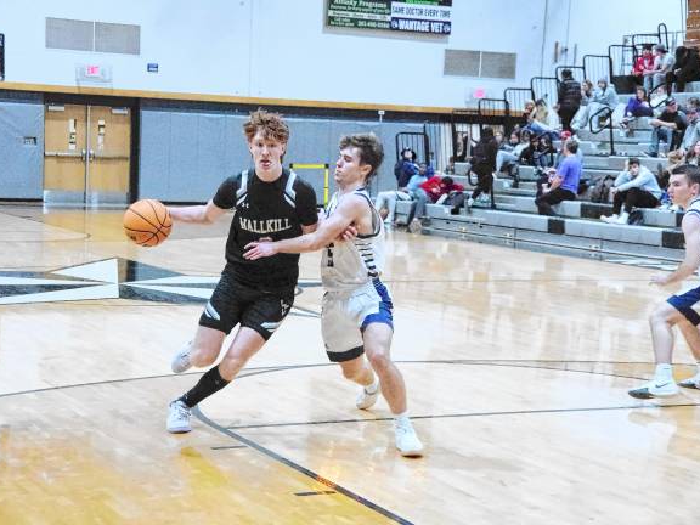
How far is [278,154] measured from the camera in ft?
18.2

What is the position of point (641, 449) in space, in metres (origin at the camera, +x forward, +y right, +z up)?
(5.72, 1.52, -0.98)

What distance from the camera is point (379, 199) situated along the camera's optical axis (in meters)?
21.3

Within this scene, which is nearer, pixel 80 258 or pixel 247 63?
pixel 80 258

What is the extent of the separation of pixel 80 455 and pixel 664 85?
2006 centimetres

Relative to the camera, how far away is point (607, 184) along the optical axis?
1994cm

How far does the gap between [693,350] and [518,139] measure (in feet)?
55.2

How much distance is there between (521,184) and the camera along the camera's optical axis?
2286 centimetres

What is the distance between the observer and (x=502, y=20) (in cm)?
2805

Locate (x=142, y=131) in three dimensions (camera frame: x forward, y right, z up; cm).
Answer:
(2506, -477, 301)

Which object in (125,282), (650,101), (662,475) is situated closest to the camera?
(662,475)

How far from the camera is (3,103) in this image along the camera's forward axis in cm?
2377

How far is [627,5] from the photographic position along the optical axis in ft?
91.1

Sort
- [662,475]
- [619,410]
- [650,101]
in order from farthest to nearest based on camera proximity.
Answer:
[650,101]
[619,410]
[662,475]

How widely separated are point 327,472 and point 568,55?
971 inches

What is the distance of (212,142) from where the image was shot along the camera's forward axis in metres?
25.7

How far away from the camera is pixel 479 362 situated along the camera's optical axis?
802cm

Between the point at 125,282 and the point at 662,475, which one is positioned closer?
the point at 662,475

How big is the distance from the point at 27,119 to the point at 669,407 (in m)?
20.0

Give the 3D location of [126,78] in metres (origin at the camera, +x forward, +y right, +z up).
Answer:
(24.59, -5.04, 4.16)

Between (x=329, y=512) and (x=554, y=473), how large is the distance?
1.28 meters

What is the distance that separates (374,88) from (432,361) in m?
19.7

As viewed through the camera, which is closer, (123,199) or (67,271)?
(67,271)
